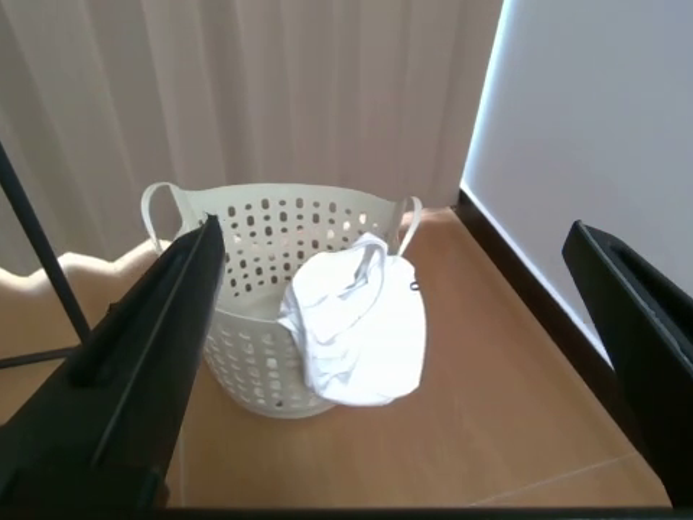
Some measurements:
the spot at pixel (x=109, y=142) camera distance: 107.2 centimetres
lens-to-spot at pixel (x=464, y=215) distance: 140.1 centimetres
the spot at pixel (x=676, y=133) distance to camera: 71.4 centimetres
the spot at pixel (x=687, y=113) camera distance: 69.2 centimetres
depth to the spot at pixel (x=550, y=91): 97.6 centimetres
